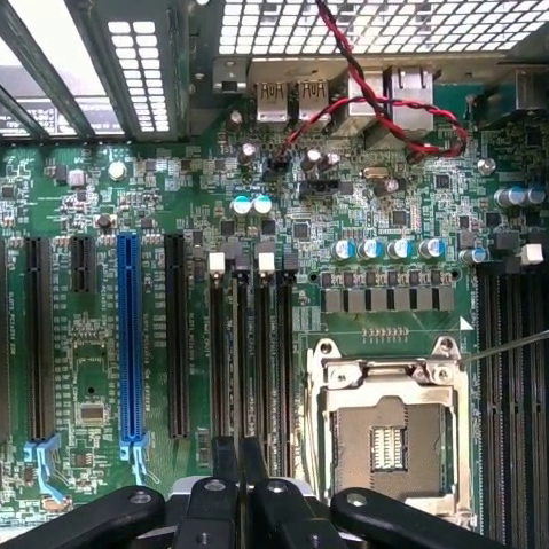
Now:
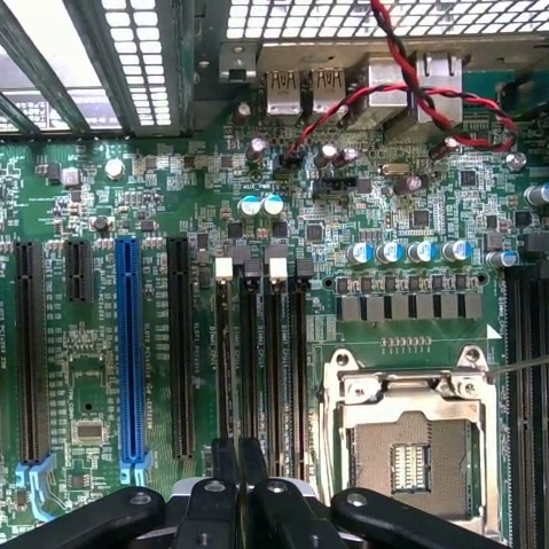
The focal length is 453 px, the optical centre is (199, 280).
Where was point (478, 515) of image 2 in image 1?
[451, 492]
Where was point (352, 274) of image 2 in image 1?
[335, 269]
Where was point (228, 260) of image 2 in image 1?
[221, 255]
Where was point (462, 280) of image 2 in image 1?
[437, 275]
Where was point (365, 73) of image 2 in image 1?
[345, 86]
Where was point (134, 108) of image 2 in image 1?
[136, 116]
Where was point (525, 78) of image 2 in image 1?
[493, 91]
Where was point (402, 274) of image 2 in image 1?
[382, 269]
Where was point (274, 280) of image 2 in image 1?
[263, 273]
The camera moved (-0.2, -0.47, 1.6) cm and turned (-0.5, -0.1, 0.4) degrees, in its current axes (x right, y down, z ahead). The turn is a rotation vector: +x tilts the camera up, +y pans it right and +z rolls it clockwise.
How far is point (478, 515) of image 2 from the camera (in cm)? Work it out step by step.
Same point in image 1: (451, 492)
Lens distortion: small
Without the rotation = (451, 492) rotated by (0.5, 0.1, -0.4) degrees = (452, 486)
Shift in y = 486 − 515 = -29 px
Pixels from centre = 486 − 280 = 206 px
Depth = (focal length × move down − pixels from centre × move ahead) / shift = (453 × (-0.47) − 206 × 1.6) / (-29) = (-212.91 − 329.6) / (-29) = -542.51 / (-29) = 18.7 cm
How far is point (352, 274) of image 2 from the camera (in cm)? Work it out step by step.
Same point in image 1: (335, 269)
Lens distortion: small
Without the rotation = (335, 269) rotated by (0.5, 0.1, -0.4) degrees = (336, 264)
Shift in x = 336 − 352 = -16 px
Pixels from centre = 336 − 199 = 137 px
Depth = (focal length × move right − pixels from centre × move ahead) / shift = (453 × (-0.2) − 137 × 1.6) / (-16) = (-90.6 − 219.2) / (-16) = -309.8 / (-16) = 19.4 cm
